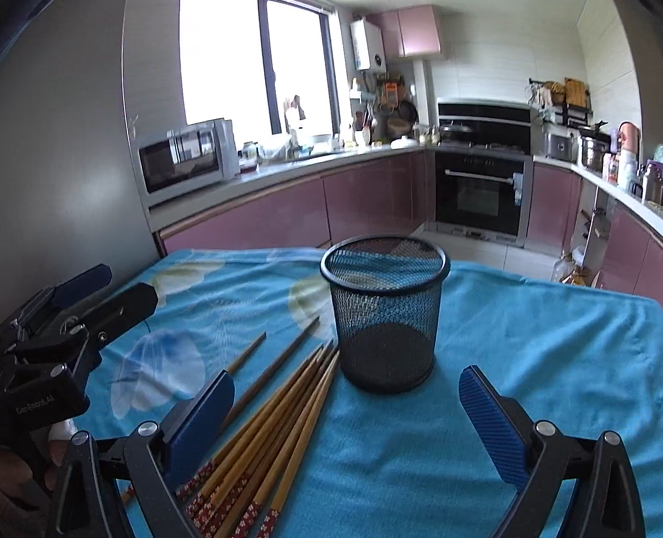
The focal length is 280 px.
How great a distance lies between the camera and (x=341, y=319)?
187mm

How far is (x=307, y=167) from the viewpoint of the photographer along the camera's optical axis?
3.473ft

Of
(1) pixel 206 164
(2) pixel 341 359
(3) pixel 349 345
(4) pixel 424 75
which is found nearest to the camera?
(3) pixel 349 345

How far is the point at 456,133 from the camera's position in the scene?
1992mm

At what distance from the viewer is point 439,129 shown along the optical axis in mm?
2141

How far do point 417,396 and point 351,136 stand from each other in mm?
2334

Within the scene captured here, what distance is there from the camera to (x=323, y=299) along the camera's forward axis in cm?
32.1

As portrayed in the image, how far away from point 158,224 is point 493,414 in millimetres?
786

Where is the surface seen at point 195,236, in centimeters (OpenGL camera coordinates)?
(-39.3, 9.9, -73.3)

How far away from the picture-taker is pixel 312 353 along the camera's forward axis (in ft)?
0.795

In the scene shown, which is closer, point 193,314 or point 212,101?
point 193,314

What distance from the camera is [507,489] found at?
0.101m

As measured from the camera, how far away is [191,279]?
42.1cm

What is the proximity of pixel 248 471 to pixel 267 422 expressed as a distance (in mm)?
42

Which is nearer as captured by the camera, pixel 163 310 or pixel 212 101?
pixel 163 310

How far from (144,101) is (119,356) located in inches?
48.05

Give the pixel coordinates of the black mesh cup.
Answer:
(384, 314)

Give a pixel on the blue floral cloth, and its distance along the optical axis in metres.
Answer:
[524,343], 0.208 metres

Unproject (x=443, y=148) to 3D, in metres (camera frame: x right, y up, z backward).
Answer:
(0.886, 1.001, -1.969)
